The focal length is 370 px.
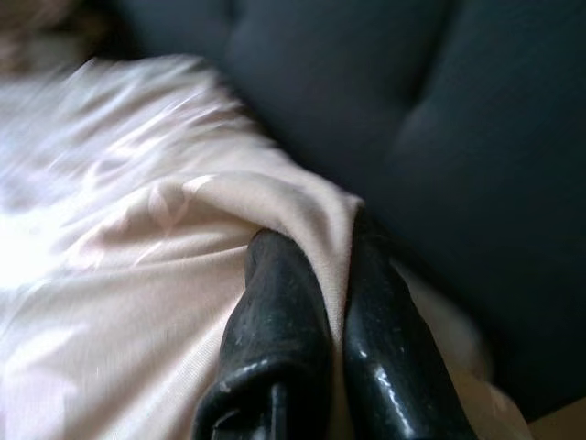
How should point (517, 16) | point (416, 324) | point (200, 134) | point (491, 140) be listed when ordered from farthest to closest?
point (200, 134) → point (491, 140) → point (517, 16) → point (416, 324)

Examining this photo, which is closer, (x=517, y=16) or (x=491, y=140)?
(x=517, y=16)

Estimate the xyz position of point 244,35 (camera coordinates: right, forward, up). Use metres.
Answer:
(-0.056, 0.420, 0.211)

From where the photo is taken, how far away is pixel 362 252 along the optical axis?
0.216 feet

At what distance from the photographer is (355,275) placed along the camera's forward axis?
0.062 m

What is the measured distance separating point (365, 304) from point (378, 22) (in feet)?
0.998

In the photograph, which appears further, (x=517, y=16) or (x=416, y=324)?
(x=517, y=16)

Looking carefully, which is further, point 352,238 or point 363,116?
point 363,116

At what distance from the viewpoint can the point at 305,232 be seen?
0.070m

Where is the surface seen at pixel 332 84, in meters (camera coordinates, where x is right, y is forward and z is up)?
(0.040, 0.362, 0.133)

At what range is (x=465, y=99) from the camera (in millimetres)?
282

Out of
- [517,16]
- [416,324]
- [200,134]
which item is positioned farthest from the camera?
[200,134]

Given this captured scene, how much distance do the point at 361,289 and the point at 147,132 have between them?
373 mm

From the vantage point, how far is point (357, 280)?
6.1 centimetres

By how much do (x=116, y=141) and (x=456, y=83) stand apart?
324mm

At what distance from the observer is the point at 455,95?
0.940 ft

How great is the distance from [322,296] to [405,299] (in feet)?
0.044

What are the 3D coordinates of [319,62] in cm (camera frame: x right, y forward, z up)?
(2.6, 36.1, 15.4)

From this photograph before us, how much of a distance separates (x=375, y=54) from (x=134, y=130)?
0.847 feet

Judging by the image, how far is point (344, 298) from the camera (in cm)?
6.1

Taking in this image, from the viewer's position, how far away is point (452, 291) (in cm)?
38.5

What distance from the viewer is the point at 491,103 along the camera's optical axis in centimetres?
26.7
